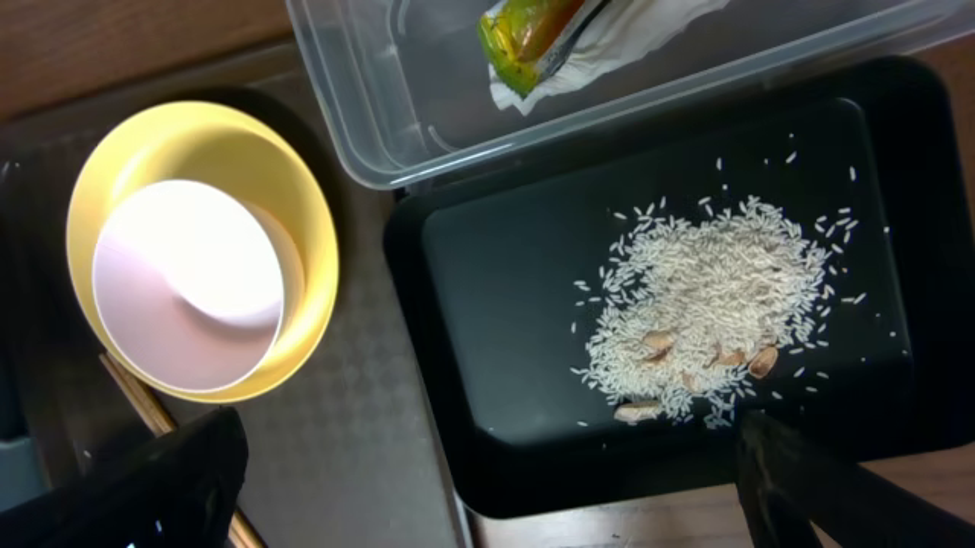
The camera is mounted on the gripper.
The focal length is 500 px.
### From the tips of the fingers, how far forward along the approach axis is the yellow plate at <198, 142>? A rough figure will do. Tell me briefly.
0.24 m in the pointing direction.

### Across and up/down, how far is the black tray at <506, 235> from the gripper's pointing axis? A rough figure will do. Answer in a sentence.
Aligning the claw with the black tray at <506, 235> in the tool frame takes 0.01 m to the right and 0.03 m down.

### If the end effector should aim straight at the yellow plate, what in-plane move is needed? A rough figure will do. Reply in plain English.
Needs 0.18 m to the left and 0.02 m up to point at the yellow plate.

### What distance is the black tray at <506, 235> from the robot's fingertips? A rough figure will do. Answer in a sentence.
I estimate 0.20 m.

